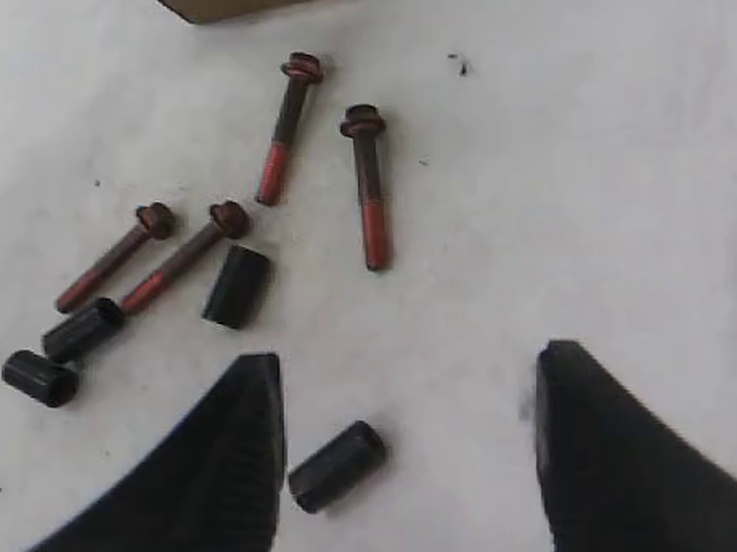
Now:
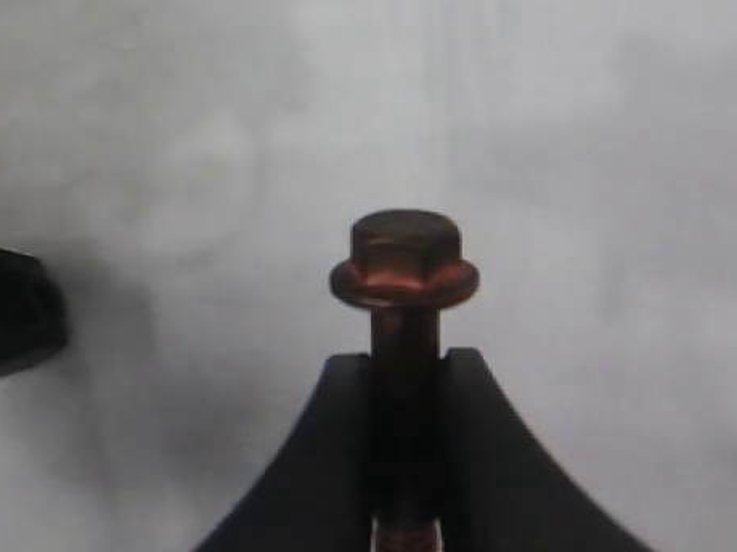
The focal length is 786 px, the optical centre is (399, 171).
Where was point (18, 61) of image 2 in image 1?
[353, 253]
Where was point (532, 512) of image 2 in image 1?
on the gripper
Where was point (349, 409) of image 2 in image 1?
on the gripper
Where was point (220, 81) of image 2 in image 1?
[522, 280]
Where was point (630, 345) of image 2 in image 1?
out of view
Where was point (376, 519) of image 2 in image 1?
on the gripper
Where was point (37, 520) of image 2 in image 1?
out of view
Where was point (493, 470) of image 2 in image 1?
on the gripper
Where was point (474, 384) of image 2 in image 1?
on the gripper
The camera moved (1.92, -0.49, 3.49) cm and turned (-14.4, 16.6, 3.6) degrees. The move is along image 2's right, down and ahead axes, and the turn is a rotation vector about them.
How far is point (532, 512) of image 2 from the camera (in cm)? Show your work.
Same point in image 1: it moves with the camera, so can't triangulate
Depth by eye ≈ 7.5 cm
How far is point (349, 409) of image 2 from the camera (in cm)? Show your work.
Same point in image 1: it moves with the camera, so can't triangulate
Depth by eye ≈ 9.7 cm
